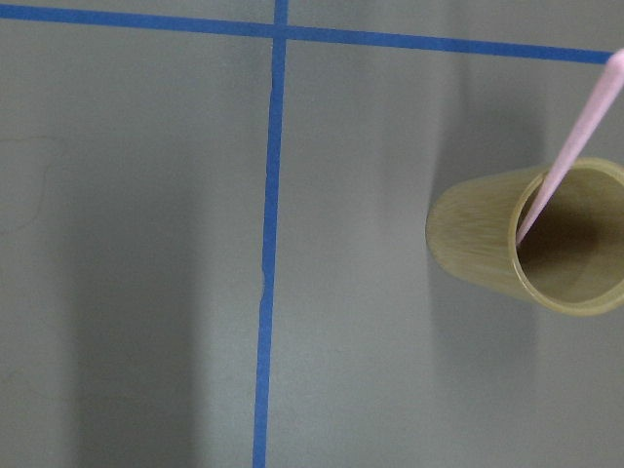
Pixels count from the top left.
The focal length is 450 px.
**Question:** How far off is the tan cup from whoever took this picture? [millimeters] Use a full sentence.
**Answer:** From where the picture was taken, the tan cup is about 305 millimeters away.

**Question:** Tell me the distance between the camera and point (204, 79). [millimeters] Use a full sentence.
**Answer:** The distance from the camera to point (204, 79) comes out to 339 millimeters.

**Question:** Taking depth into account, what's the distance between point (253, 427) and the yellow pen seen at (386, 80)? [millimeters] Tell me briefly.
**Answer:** I can't spot any yellow pen.

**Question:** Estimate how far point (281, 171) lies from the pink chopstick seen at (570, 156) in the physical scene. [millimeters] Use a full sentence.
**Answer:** From the pink chopstick seen at (570, 156) to point (281, 171) it is 199 millimeters.

